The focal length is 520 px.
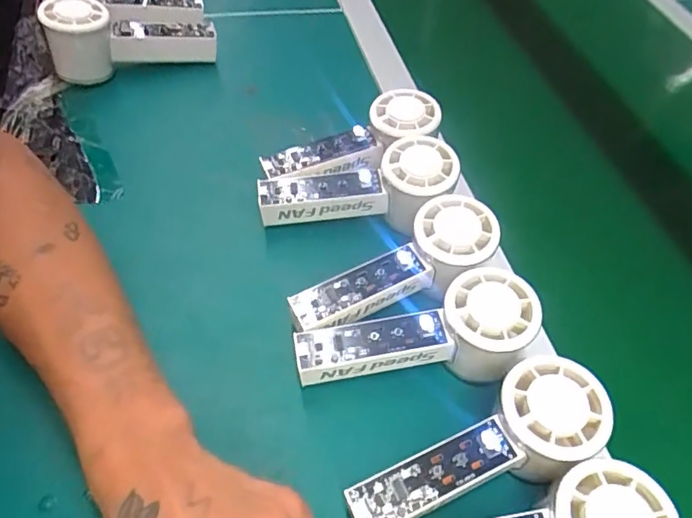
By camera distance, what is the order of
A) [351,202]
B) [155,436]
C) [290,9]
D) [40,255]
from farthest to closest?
[290,9] > [351,202] > [40,255] > [155,436]

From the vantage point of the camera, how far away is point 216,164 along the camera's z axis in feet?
1.428

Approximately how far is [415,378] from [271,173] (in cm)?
18.6

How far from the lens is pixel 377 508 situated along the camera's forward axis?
268mm

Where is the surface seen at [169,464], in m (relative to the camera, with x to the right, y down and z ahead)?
(-0.088, 0.103, 0.261)

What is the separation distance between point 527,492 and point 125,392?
0.236 meters

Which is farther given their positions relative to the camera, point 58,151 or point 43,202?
point 58,151

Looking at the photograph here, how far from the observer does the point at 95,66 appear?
0.486 metres

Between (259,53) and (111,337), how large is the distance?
58.1cm

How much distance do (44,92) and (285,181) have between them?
26.2cm

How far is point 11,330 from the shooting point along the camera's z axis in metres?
0.298

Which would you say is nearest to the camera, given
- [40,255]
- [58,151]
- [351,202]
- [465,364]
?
[40,255]

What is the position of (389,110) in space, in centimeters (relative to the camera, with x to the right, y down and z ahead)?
(3.4, -11.9, 41.7)

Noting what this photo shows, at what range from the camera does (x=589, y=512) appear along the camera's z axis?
0.254m

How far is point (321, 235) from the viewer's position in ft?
1.352

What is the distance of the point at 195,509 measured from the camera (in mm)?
240

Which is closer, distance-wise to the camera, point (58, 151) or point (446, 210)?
point (446, 210)

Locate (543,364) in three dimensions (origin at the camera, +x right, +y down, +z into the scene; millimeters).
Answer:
(112, 60, 296)

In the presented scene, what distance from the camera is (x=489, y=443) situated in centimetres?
28.4

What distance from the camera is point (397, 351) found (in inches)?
12.49

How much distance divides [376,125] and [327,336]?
7.29 inches

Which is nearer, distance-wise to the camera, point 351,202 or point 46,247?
point 46,247

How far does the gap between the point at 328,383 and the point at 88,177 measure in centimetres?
26.1
